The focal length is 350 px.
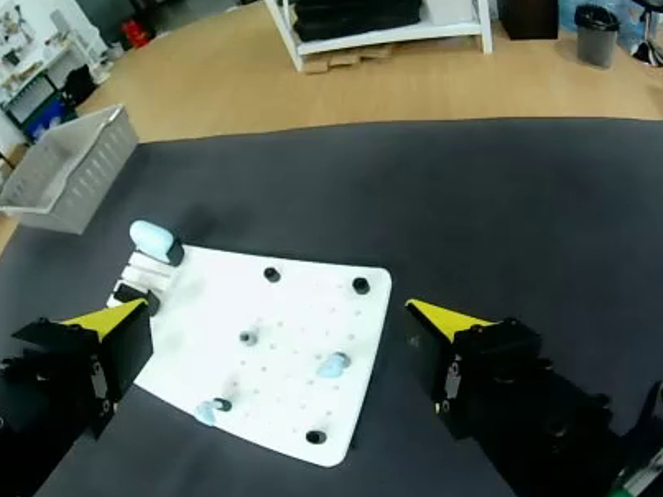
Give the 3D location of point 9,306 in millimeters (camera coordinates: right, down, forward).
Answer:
(-546, 138, 408)

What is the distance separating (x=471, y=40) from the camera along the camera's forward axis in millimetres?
1592

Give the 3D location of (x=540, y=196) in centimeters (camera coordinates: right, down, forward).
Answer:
(19.0, -3.7, 27.3)

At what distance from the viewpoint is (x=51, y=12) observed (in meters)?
2.532

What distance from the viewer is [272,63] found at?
208.5 cm

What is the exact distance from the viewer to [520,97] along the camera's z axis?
1284 mm

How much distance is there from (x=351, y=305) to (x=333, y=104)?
1564 mm

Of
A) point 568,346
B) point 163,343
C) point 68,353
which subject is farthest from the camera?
point 163,343

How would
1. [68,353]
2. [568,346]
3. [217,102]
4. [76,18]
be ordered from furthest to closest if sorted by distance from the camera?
1. [76,18]
2. [217,102]
3. [568,346]
4. [68,353]

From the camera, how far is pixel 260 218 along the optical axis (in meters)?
0.357

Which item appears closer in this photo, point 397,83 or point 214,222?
point 214,222

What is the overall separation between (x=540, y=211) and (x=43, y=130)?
13.839 ft

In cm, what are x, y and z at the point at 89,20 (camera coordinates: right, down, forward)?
(-331.2, -302.6, 315.5)

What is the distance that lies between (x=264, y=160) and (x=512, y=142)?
0.285m

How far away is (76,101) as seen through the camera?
3.055m

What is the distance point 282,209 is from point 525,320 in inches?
9.96

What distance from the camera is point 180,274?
1.118ft

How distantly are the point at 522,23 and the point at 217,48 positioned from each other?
244.7cm

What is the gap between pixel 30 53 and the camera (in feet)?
8.030

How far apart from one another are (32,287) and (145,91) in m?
2.846

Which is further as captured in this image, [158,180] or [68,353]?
[158,180]

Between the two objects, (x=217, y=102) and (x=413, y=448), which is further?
(x=217, y=102)

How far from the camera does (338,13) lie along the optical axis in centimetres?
161.3
